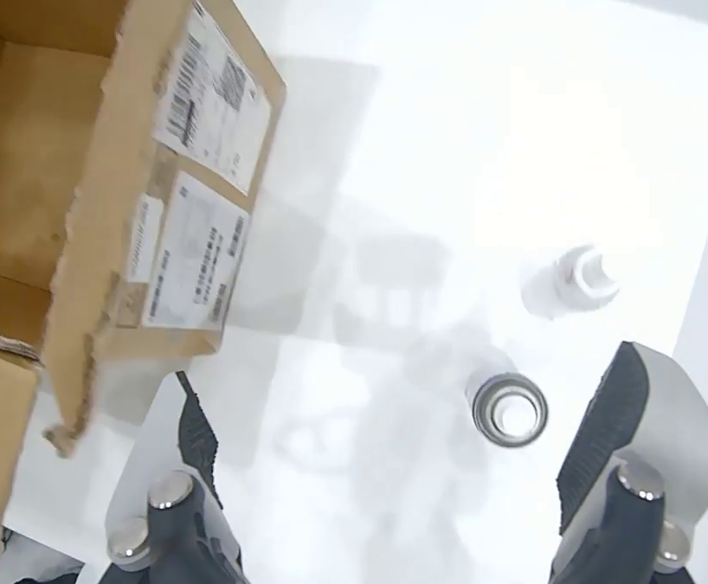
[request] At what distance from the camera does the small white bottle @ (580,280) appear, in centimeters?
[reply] Somewhere near 20.9 centimeters.
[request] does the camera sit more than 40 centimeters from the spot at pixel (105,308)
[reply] Nope
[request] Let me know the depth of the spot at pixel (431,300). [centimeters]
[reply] It's 34.0 centimeters away.
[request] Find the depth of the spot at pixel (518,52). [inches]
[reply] Close to 13.3 inches.
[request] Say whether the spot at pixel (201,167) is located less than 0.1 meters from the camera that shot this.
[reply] Nope
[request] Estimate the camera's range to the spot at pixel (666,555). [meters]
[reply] 0.060 meters or so.
